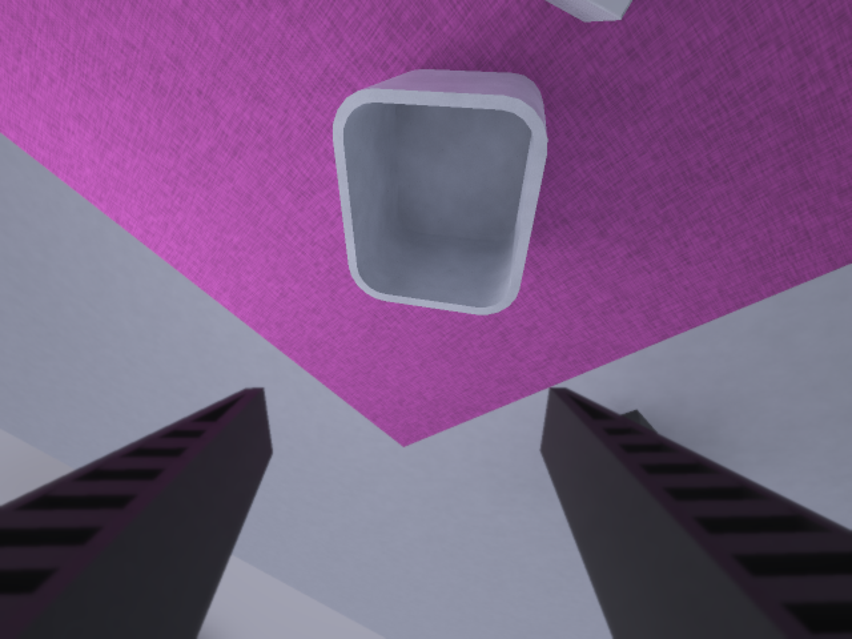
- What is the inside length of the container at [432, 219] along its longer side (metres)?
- 0.121 metres
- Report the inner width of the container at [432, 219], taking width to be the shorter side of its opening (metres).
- 0.105 metres
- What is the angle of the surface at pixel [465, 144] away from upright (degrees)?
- 90°
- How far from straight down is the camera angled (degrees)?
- 40°
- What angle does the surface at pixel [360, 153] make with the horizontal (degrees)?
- 90°
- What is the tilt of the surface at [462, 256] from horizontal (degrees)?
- 90°
